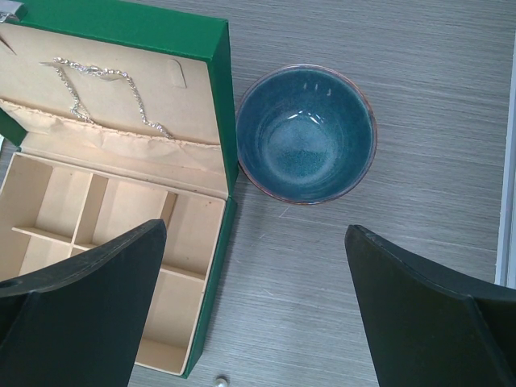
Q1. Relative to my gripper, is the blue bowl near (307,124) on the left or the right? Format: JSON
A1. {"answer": "right"}

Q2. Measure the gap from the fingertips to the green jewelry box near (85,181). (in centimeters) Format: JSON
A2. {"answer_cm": 30}

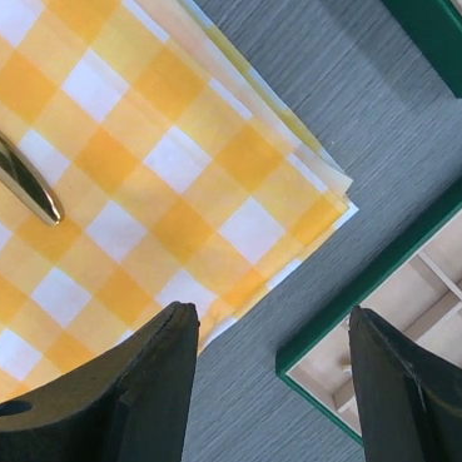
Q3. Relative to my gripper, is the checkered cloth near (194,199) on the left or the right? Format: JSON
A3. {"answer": "left"}

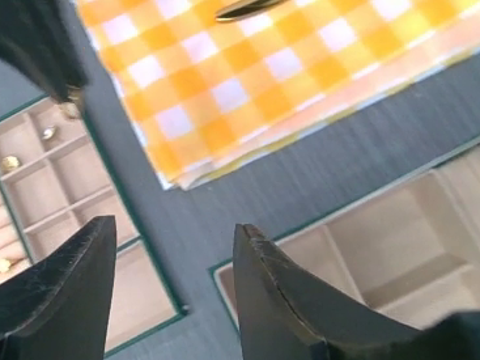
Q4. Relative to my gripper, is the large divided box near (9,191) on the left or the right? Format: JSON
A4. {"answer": "left"}

